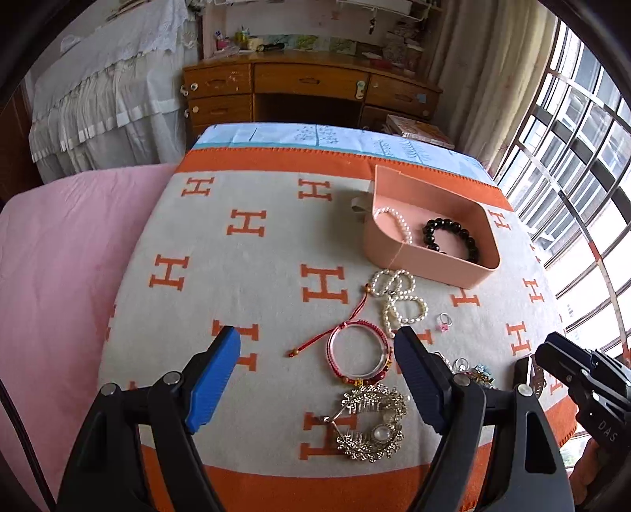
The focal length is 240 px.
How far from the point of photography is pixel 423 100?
0.82 metres

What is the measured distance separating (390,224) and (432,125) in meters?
0.87

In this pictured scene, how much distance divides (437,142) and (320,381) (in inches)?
35.64

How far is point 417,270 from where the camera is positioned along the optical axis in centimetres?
25.4

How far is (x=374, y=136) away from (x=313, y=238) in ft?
1.09

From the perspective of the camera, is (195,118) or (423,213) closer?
(423,213)

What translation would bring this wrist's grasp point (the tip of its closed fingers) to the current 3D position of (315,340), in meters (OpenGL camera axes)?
(0.002, -0.031, -0.081)

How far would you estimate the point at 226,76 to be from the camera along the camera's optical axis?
2.508 feet

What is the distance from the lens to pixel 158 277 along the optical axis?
232 mm

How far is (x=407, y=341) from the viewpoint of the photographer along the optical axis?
0.318ft

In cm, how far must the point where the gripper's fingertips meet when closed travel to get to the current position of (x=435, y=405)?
7.9

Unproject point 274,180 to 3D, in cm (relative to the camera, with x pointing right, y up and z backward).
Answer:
(-5.7, 12.6, -33.3)

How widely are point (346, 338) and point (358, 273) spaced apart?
0.07 meters

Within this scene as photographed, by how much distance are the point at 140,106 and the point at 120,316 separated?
115.6 centimetres

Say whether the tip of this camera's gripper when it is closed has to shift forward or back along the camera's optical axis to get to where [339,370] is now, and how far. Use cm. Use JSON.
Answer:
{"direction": "forward", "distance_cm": 6.9}

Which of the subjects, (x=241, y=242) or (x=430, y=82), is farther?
(x=430, y=82)

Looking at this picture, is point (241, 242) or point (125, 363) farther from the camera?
point (241, 242)

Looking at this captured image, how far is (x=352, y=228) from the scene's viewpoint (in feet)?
0.96

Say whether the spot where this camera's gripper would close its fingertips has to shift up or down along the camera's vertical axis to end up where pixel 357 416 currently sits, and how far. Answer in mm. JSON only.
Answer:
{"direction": "down", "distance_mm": 94}

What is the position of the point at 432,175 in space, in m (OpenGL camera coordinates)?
(0.219, 0.170, -0.389)

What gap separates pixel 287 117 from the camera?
1.12 metres

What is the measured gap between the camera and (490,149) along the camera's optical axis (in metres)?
0.57

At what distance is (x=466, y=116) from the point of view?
2.245ft

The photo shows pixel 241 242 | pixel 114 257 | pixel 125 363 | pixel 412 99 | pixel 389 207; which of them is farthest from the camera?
pixel 412 99

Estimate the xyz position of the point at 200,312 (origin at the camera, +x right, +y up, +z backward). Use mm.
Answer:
(-111, -45, -217)

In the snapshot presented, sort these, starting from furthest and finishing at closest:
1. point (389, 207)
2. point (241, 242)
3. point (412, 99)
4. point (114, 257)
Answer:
point (412, 99) > point (114, 257) > point (389, 207) > point (241, 242)

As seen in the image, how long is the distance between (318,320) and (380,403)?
0.10 meters
